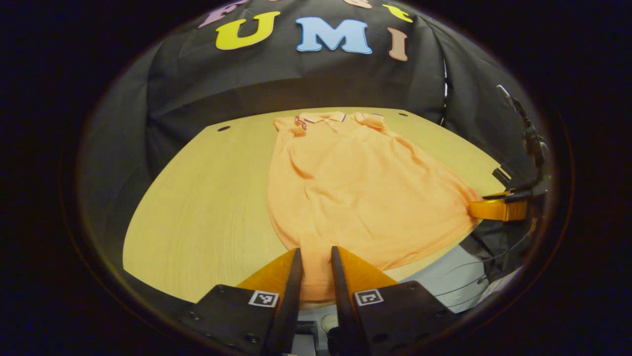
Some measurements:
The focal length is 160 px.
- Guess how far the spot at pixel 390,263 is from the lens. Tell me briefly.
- From the viewpoint of this photo, the spot at pixel 390,263 is 138 mm away.
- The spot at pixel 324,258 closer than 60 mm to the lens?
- Nope
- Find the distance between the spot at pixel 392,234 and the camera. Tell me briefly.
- Along the camera's viewing axis, the spot at pixel 392,234 is 171 mm out.
